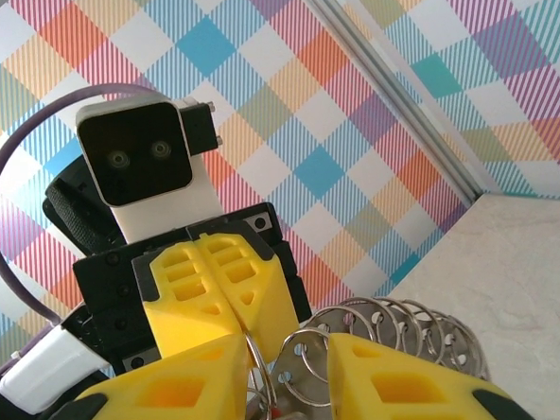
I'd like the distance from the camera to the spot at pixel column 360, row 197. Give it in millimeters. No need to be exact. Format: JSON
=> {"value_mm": 852}
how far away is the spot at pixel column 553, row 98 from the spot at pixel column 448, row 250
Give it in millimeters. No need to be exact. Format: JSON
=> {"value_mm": 348}
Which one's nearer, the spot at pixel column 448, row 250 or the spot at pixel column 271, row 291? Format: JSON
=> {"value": "spot at pixel column 271, row 291"}
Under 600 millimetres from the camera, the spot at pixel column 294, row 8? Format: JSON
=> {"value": false}
